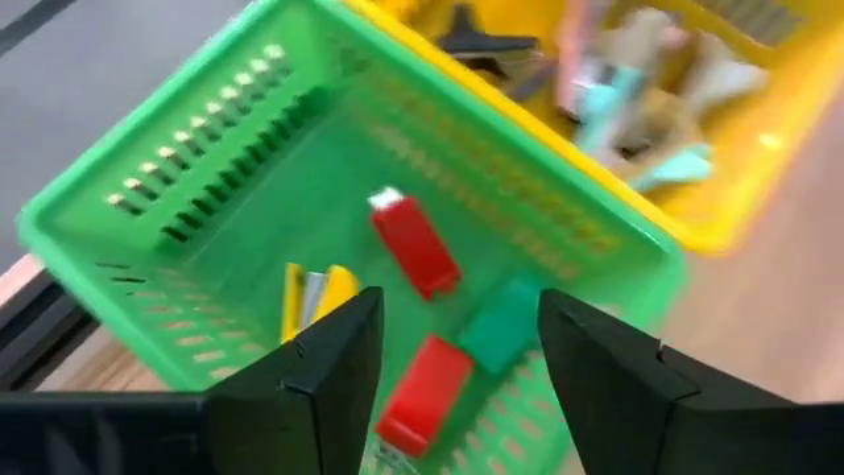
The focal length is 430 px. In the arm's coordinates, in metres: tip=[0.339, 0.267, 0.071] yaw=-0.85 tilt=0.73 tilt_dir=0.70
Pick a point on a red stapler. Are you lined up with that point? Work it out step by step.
Red stapler: pixel (412, 247)
Where the gripper would land if lowered vertically: (453, 340)
Error right in the image ~ -0.015 m
Error up in the image ~ 0.033 m
Image right, in the arm's axes = (cos(yaw), sin(yaw)) = (cos(-0.85), sin(-0.85)) = (0.660, -0.751)
Image up, in the arm's axes = (-sin(yaw), cos(yaw)) = (0.751, 0.660)
Move = error right * image right + error up * image up = -0.015 * (0.660, -0.751) + 0.033 * (0.751, 0.660) = (0.015, 0.033) m
New position = tip + move = (0.339, 0.267) + (0.015, 0.033) = (0.354, 0.300) m
Distance to move = sqrt(0.015**2 + 0.033**2) = 0.036 m
Lined up (within 0.02 m)? 0.036 >= 0.02, so no
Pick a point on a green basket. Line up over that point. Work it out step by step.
Green basket: pixel (199, 186)
Where the gripper would land if lowered vertically: (453, 340)
Error right in the image ~ -0.091 m
Error up in the image ~ 0.052 m
Image right, in the arm's axes = (cos(yaw), sin(yaw)) = (cos(-0.85), sin(-0.85)) = (0.660, -0.751)
Image up, in the arm's axes = (-sin(yaw), cos(yaw)) = (0.751, 0.660)
Move = error right * image right + error up * image up = -0.091 * (0.660, -0.751) + 0.052 * (0.751, 0.660) = (-0.021, 0.103) m
New position = tip + move = (0.339, 0.267) + (-0.021, 0.103) = (0.318, 0.370) m
Distance to move = sqrt((-0.021)**2 + 0.103**2) = 0.105 m
Lined up before the move (within 0.02 m)? 0.105 >= 0.02, so no
